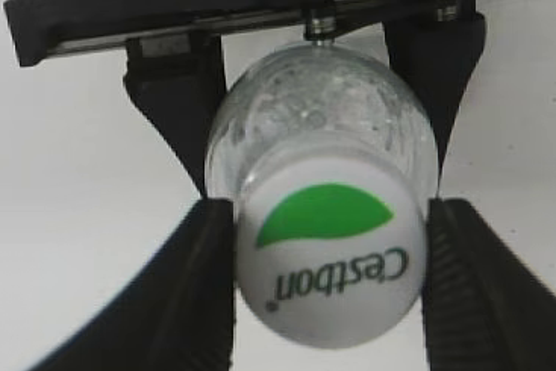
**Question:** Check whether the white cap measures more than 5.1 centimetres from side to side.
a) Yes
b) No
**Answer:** b)

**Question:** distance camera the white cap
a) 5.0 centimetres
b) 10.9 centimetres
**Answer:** b)

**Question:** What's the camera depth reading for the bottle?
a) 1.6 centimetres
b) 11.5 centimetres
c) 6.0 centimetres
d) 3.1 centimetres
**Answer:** b)

